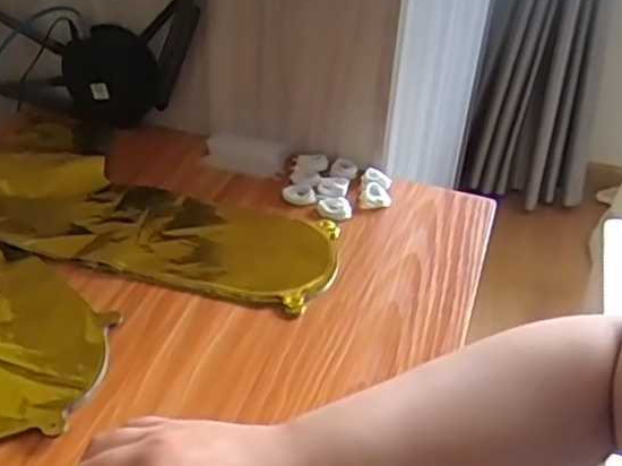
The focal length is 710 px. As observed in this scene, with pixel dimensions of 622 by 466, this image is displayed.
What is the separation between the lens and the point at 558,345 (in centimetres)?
46.3

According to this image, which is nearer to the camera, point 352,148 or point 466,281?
point 466,281

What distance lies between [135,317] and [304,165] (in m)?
0.26

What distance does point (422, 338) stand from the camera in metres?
0.57

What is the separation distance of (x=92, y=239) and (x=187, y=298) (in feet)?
0.38

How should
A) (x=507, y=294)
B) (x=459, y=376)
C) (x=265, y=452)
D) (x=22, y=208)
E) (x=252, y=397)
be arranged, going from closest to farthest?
(x=265, y=452) < (x=459, y=376) < (x=252, y=397) < (x=22, y=208) < (x=507, y=294)

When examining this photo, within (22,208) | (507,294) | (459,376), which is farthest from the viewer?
(507,294)

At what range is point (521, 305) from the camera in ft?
5.77

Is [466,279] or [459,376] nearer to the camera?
[459,376]

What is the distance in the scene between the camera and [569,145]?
7.005ft

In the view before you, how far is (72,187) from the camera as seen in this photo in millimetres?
691

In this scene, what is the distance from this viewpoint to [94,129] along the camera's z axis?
761 mm

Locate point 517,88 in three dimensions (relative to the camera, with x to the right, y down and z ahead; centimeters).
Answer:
(52.6, -37.4, 189.2)

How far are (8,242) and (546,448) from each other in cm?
45.1

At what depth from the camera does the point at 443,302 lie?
59.3 cm

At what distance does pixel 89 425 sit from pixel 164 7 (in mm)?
439

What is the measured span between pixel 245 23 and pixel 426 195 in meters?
0.25

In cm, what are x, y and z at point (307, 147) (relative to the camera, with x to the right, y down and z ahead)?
(-0.5, -9.4, 78.1)

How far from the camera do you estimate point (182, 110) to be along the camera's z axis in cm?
77.6

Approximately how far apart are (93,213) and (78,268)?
8.2 cm

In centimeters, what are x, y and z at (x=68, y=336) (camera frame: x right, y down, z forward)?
(-18.3, 7.9, 52.5)

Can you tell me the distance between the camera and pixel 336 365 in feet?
1.71

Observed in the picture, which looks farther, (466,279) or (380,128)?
(380,128)
